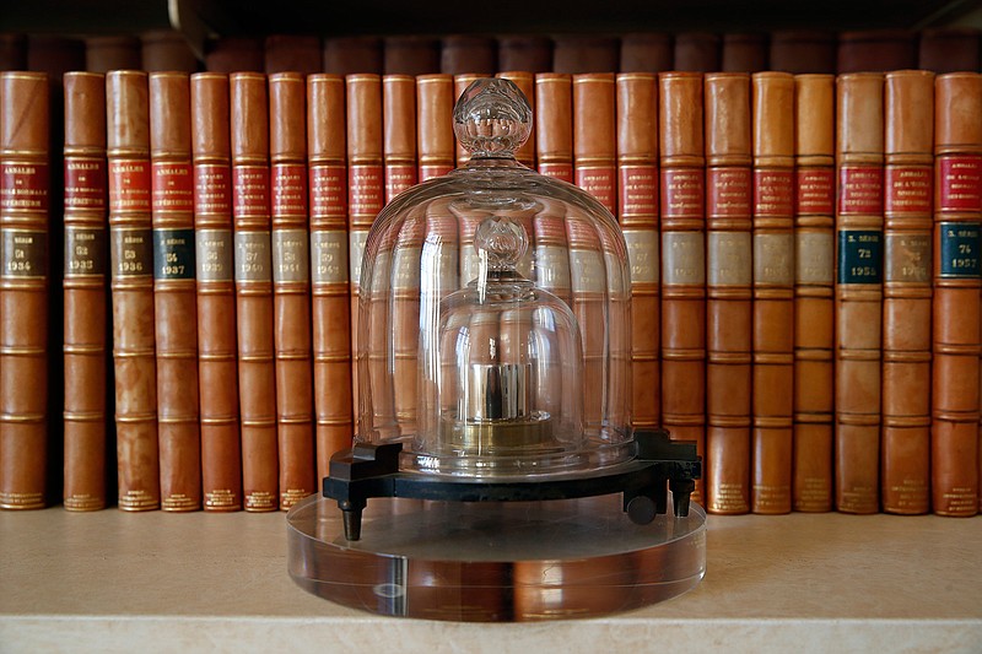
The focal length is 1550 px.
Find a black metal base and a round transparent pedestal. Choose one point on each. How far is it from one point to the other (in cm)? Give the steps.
Black metal base: pixel (618, 479), depth ≈ 78.7 cm
Round transparent pedestal: pixel (494, 557), depth ≈ 76.5 cm
Difference across the image ≈ 7.3 cm
Depth difference = 78.7 − 76.5 = 2.2 cm
Total distance = √(difference across the image² + depth difference²) = √(7.3² + 2.2²) = 7.6 cm
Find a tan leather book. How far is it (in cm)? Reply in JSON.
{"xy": [906, 291], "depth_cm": 94.3}
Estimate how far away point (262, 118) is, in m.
0.951
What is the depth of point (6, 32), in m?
1.042
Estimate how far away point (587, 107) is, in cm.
94.4
